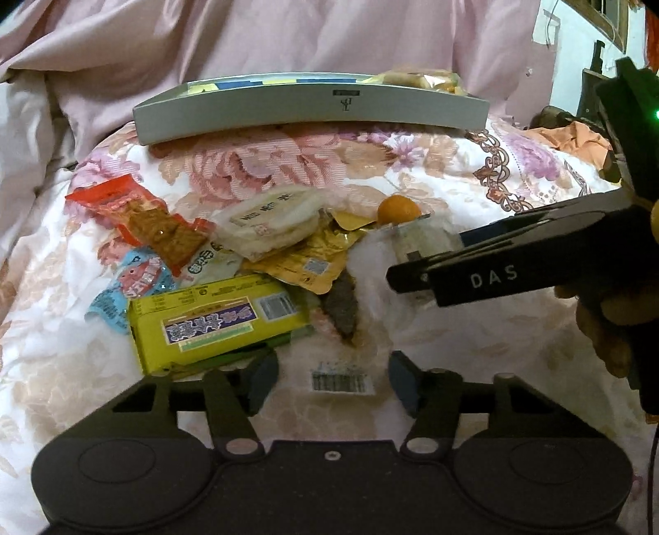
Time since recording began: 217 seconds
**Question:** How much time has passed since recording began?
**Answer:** 217 seconds

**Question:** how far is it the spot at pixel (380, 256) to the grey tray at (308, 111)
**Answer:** About 137 millimetres.

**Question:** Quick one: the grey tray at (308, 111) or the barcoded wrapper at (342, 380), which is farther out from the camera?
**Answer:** The grey tray.

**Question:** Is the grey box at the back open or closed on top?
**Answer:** Open on top

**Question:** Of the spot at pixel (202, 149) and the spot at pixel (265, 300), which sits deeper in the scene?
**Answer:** The spot at pixel (202, 149).

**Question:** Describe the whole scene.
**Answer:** A pile of packaged snacks and a small round orange item lie on a pale floral cloth, with a shallow grey box behind them. A black gripper is at the bottom edge, and a hand on the right holds another black device marked DAS.

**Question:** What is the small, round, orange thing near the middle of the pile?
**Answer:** It looks like a small citrus fruit

